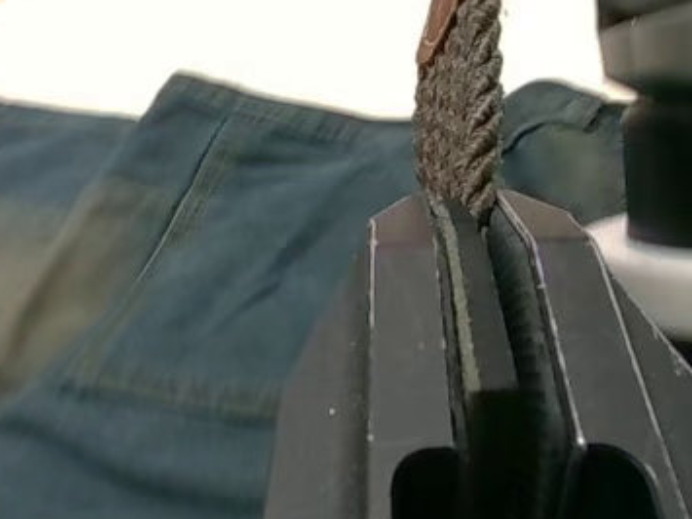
Find the depth of the belt seen at <462, 80>. Use cm.
The belt seen at <462, 80> has a depth from the camera of 10.6 cm.

is the camera less than 4 cm away from pixel <451, 338>
True or false?
False

Pixel <153, 371> — depth? Use cm.
Pixel <153, 371> appears at a camera distance of 28.8 cm.

